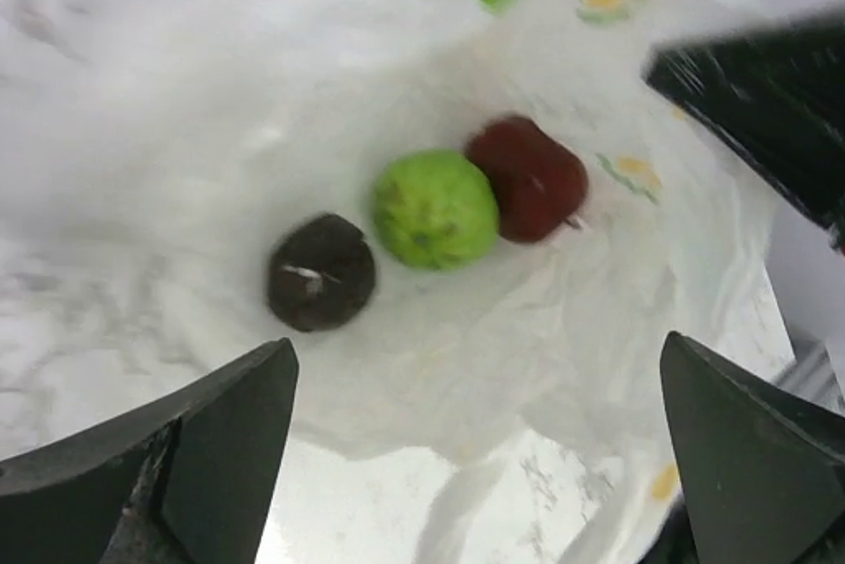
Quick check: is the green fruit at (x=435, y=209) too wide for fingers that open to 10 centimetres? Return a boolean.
false
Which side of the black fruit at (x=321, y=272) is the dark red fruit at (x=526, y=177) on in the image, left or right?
right
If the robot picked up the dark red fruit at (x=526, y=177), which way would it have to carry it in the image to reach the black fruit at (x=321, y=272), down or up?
down
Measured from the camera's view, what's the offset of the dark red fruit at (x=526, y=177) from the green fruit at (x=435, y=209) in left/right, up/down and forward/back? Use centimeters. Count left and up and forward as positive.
-5.4, +2.3, +3.7
